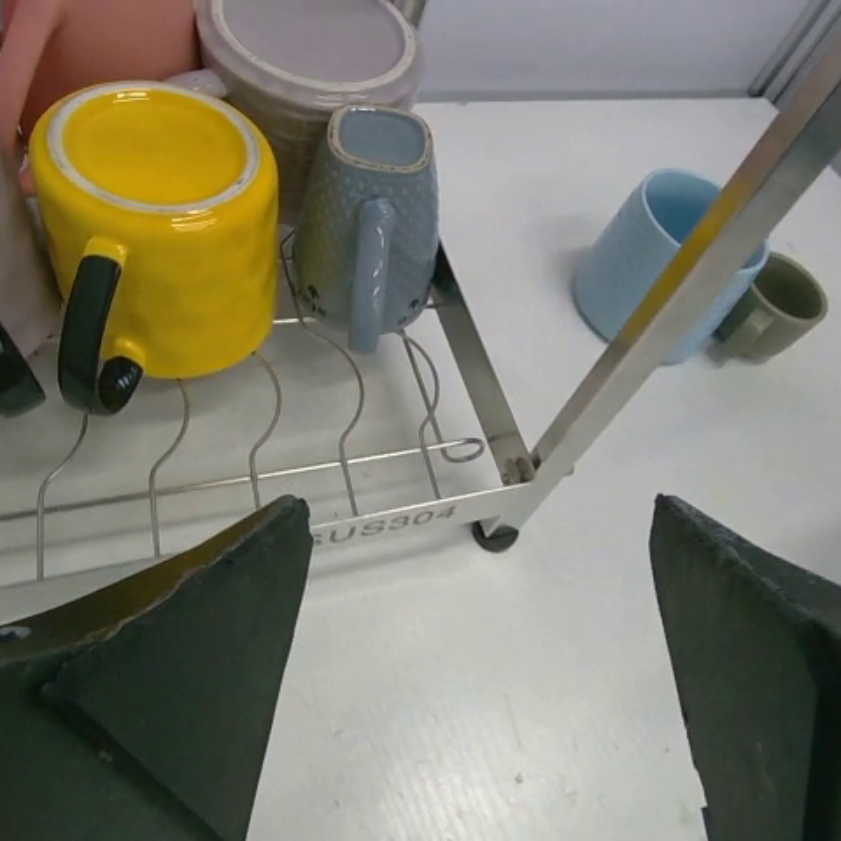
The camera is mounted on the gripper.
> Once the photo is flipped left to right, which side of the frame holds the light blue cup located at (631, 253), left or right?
left
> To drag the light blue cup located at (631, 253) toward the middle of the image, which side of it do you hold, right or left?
left
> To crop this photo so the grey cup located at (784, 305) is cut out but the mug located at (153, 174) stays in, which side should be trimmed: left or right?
right
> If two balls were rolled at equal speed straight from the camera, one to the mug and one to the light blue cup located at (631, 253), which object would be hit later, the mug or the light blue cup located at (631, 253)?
the light blue cup
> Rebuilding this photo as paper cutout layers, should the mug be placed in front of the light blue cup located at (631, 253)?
yes
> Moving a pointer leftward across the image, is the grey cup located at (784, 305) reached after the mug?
no
